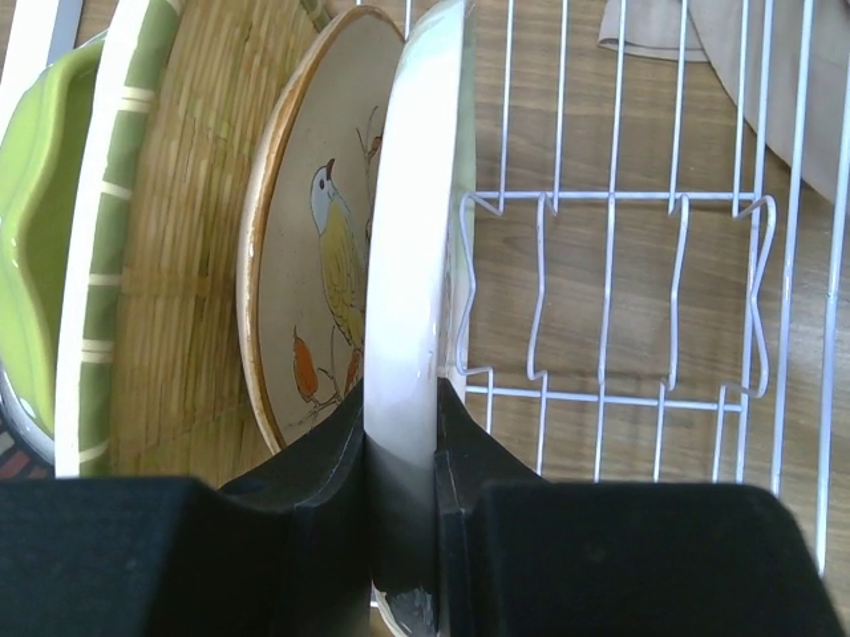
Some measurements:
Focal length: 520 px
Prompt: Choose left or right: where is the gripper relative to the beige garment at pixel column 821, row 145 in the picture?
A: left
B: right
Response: A

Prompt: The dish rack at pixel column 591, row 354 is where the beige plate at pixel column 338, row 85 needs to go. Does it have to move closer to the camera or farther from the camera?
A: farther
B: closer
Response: A

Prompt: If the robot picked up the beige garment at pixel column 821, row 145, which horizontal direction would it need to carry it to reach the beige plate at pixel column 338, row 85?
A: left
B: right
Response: A

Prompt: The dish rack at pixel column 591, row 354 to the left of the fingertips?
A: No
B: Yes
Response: A

